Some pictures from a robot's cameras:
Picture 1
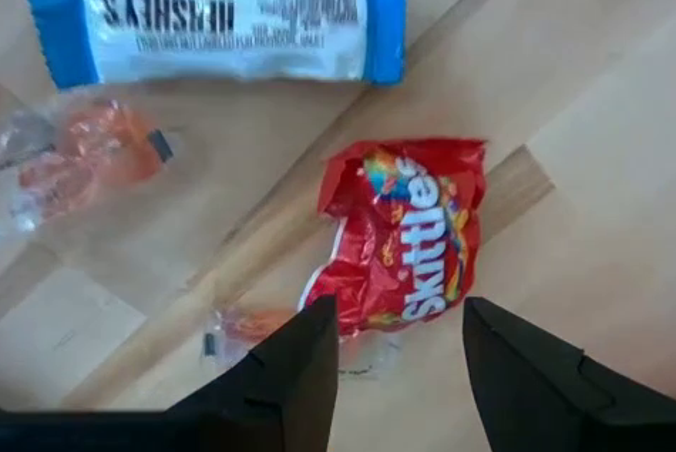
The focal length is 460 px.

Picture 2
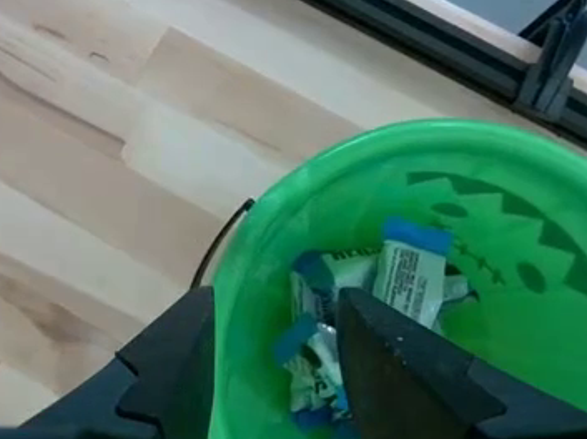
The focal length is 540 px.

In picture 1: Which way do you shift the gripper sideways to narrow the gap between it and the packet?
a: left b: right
a: left

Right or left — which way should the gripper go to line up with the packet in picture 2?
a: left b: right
b: right

